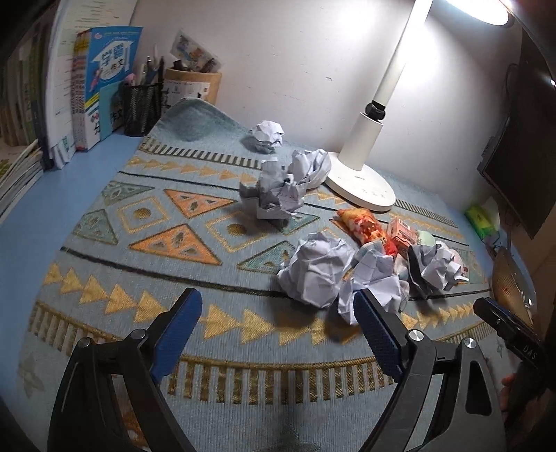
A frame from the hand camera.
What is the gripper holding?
Nothing.
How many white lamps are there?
There is one white lamp.
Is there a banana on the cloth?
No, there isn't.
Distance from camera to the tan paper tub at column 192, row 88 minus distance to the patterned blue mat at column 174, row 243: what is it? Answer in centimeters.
~7.2 centimetres
